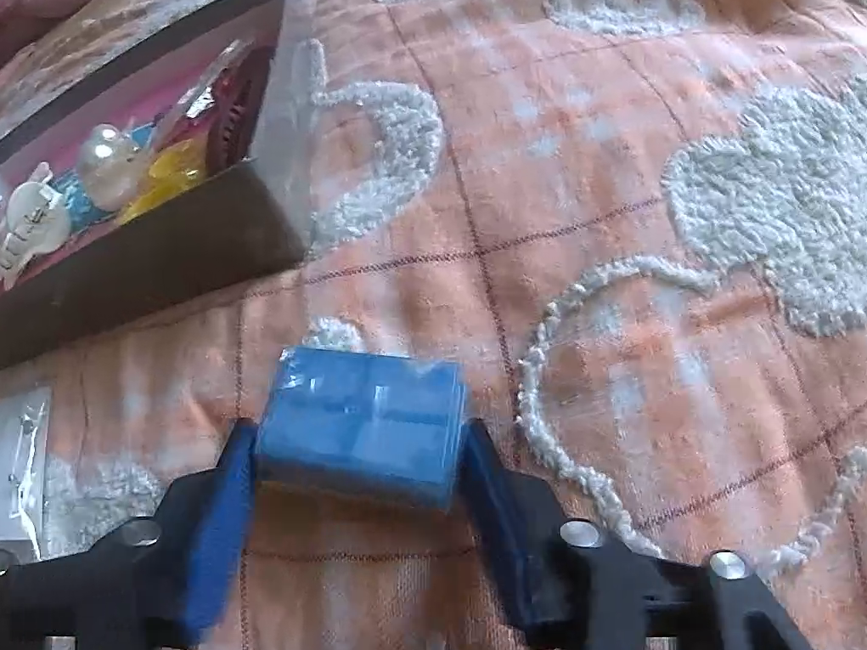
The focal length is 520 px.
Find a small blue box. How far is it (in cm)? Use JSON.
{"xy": [351, 423], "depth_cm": 10.7}
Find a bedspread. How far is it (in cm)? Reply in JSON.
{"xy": [714, 223], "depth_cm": 12.0}
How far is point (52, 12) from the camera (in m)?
1.01
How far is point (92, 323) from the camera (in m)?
0.18
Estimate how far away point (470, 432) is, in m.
0.11
